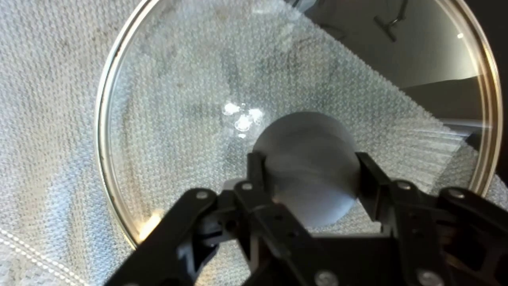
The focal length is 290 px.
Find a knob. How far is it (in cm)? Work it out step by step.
Pixel: (314, 139)
Edge pixels: (290, 113), (335, 221)
Apparent size = sqrt((335 - 290)**2 + (221 - 113)**2) = 117 px
Physical size ~ 6.4 cm
Depth = focal length * physical size / apparent size = 290 * 6.4 / 117 = 15.9 cm
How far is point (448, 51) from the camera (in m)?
0.190
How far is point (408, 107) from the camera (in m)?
0.199
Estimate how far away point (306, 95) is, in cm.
20.4
